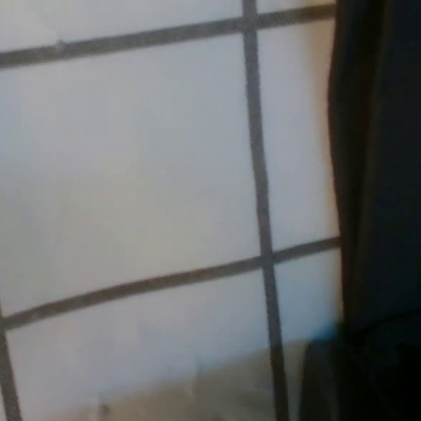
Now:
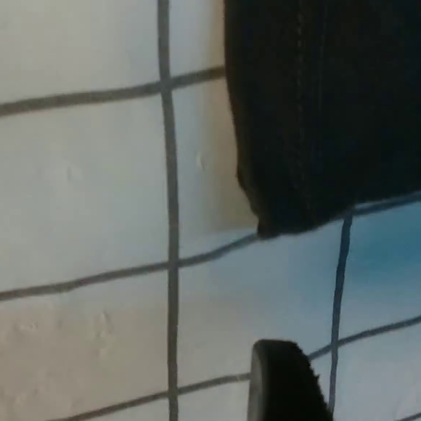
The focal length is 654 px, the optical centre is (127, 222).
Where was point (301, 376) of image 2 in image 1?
on the gripper
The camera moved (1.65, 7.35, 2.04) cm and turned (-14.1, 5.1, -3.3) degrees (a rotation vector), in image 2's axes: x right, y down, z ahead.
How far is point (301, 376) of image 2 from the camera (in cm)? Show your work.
Match in image 1: it moves with the camera, so can't triangulate
Depth by eye ≈ 10.2 cm
